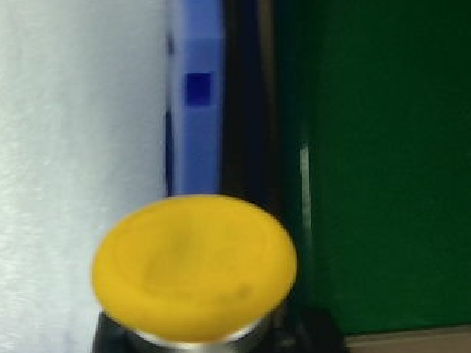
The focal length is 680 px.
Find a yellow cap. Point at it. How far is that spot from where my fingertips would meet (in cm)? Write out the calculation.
Where the fingertips would meet: pixel (212, 351), depth ~ 16.0 cm
Yellow cap: pixel (193, 267), depth ~ 14.2 cm
Ahead = object depth - fingertip depth = 14.2 - 16.0 = -1.8 cm
Right of the fingertips ~ -0.5 cm
Down from the fingertips ~ -2.4 cm
Straight-line distance = sqrt(ahead**2 + right**2 + down**2) = sqrt((-1.8)**2 + (-0.5)**2 + (-2.4)**2) = 3.0 cm
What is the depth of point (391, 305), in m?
0.29
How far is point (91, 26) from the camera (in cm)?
30.3
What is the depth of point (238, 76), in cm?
33.7
